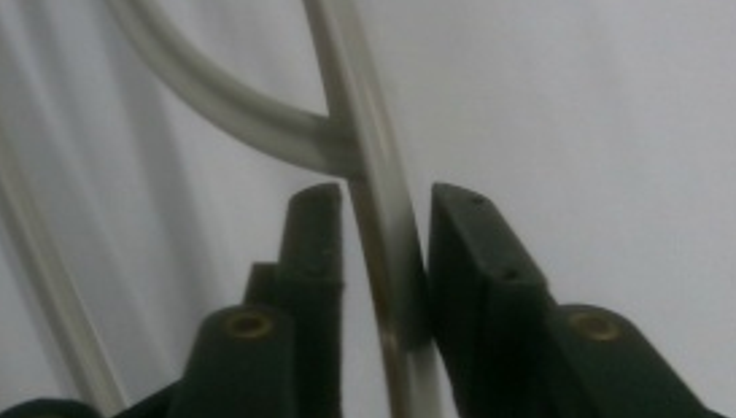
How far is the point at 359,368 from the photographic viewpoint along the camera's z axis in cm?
18.6

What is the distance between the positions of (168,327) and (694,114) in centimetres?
22.2

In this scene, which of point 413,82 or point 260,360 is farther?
point 413,82

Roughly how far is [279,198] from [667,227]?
156 millimetres

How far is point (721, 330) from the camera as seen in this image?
24.2 centimetres

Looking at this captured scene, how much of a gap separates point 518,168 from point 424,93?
0.147 feet

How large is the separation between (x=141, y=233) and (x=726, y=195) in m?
0.230

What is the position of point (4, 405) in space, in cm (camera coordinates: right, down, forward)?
(-9.4, 5.1, 14.6)

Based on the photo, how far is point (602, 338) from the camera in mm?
67

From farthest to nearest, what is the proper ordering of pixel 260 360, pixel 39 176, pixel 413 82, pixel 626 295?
pixel 626 295
pixel 413 82
pixel 39 176
pixel 260 360

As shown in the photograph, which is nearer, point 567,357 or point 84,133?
point 567,357

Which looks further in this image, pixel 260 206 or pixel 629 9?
pixel 629 9

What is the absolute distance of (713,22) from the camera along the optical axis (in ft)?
0.851

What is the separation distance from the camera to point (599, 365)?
0.063m

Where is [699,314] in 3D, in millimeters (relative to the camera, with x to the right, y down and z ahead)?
(130, 41, 239)

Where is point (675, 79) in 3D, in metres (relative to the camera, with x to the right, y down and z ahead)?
(0.126, -0.054, 0.248)

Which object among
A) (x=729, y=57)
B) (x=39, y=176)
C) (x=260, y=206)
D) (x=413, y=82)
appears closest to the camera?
(x=39, y=176)

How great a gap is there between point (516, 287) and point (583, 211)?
0.538ft

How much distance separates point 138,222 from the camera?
16.3cm

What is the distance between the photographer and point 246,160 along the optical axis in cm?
17.7

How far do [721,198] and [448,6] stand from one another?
141mm

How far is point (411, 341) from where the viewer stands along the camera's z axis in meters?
0.091

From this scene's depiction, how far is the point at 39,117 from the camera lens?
0.155 m
